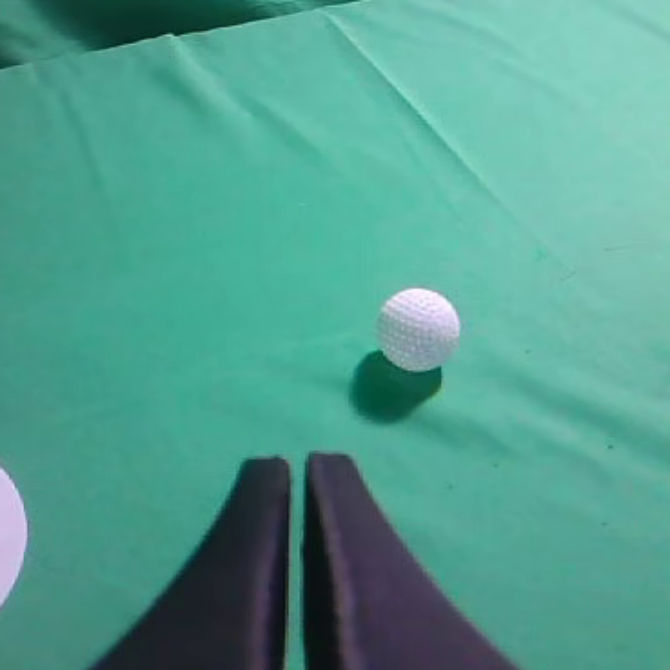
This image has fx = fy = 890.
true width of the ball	3.8 centimeters
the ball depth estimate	41.6 centimeters
